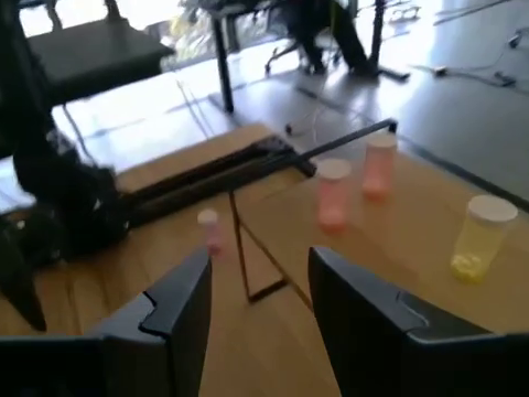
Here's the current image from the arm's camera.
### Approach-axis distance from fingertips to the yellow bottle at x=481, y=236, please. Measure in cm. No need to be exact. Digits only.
11

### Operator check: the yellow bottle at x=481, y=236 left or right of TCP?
right

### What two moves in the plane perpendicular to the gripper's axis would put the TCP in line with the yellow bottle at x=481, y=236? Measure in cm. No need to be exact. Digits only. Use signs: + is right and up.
15, -5

